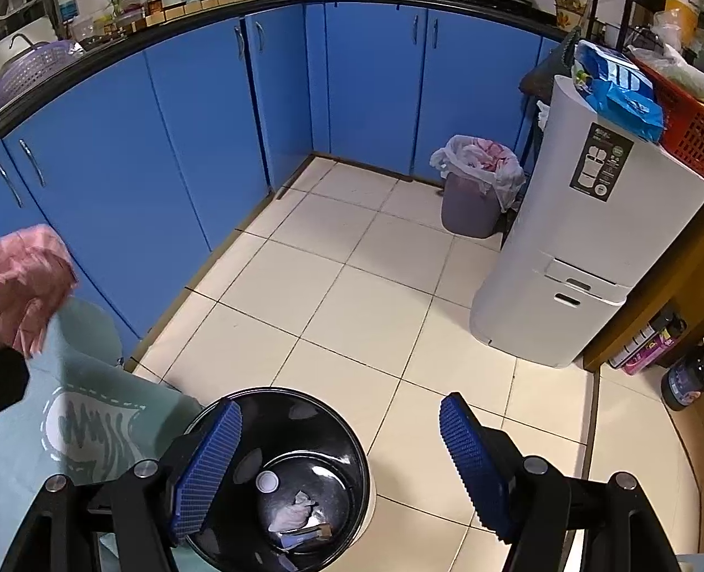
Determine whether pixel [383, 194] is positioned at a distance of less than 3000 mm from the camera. yes
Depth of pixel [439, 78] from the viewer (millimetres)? Looks like 995 mm.
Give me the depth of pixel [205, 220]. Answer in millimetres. Roughly 978 mm from the viewpoint.
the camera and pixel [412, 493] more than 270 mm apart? yes
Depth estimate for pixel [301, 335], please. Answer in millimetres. Close to 926 mm.
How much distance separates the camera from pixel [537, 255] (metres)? 0.644 m from the camera.
